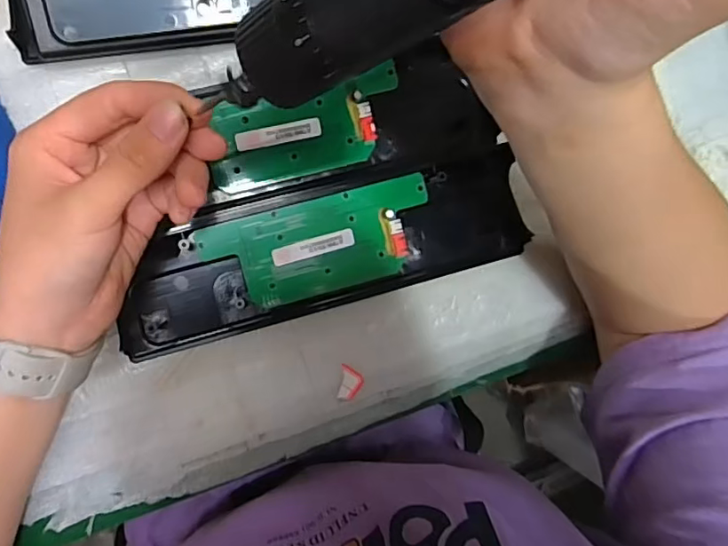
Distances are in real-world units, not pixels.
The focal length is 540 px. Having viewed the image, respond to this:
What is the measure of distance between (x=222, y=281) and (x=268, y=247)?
35 mm

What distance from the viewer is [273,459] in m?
0.334

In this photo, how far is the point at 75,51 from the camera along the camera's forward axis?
0.268 meters

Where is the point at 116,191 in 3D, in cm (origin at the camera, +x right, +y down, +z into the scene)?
(-9.8, -3.2, 20.4)

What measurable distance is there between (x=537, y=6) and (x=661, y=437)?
218 mm

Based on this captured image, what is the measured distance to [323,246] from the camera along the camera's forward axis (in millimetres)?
318

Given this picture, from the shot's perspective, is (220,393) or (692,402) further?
(220,393)

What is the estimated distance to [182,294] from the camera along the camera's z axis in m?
0.308

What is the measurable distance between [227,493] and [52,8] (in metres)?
0.338

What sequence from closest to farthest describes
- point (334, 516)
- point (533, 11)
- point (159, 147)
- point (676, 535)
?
point (533, 11) → point (159, 147) → point (676, 535) → point (334, 516)

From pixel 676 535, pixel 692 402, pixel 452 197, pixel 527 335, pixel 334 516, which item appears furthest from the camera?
pixel 527 335

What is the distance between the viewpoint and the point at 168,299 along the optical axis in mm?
306

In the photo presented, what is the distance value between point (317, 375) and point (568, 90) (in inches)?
8.85

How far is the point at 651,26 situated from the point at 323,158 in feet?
0.678

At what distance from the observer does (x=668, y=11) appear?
5.00 inches

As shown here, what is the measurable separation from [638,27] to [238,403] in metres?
0.273

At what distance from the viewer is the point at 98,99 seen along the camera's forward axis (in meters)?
0.215

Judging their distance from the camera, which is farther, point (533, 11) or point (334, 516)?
point (334, 516)

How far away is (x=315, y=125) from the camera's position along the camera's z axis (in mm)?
311

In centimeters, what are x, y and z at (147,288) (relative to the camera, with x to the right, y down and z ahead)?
(-12.6, 0.9, 30.0)

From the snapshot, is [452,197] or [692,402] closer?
[692,402]

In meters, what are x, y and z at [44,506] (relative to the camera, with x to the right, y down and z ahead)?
(-0.190, 0.139, 0.298)

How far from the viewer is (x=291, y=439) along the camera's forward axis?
336 millimetres
